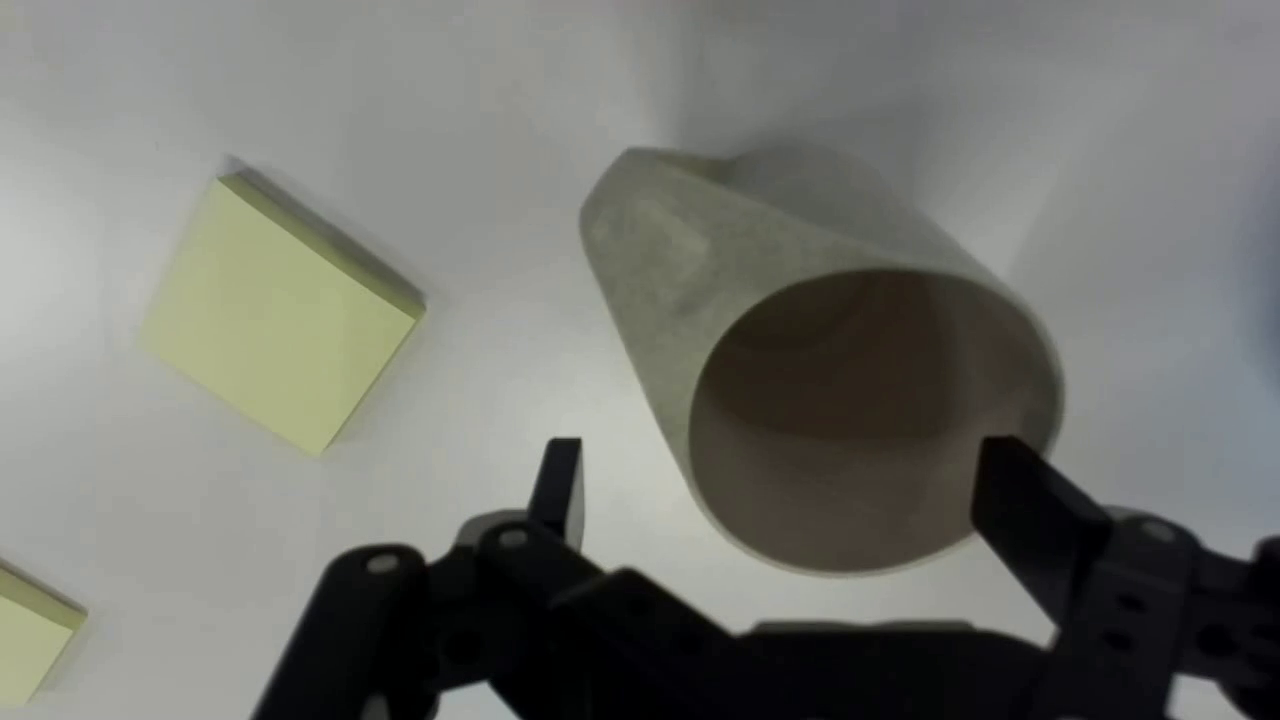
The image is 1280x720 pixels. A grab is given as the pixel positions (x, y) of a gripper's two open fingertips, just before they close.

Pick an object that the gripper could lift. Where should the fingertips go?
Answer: [[172, 246], [388, 391]]

